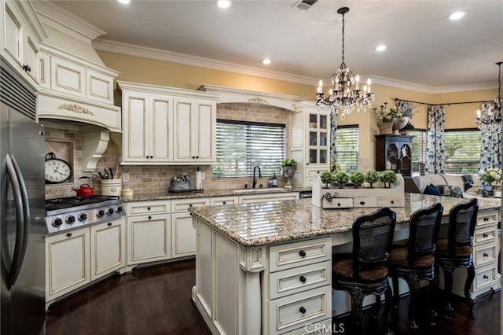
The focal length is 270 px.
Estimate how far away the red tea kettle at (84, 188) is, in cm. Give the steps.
Opposite edges: (72, 188), (93, 188)
Real size ≈ 26.2 cm
Size in the image = 93 - 72 = 21 px
Depth = focal length · real size / size in the image = 270 · 26.2 / 21 = 336.9 cm
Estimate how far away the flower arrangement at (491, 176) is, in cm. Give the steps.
Opposite edges: (478, 176), (501, 176)
Real size ≈ 39.1 cm
Size in the image = 501 - 478 = 23 px
Depth = focal length · real size / size in the image = 270 · 39.1 / 23 = 459.0 cm
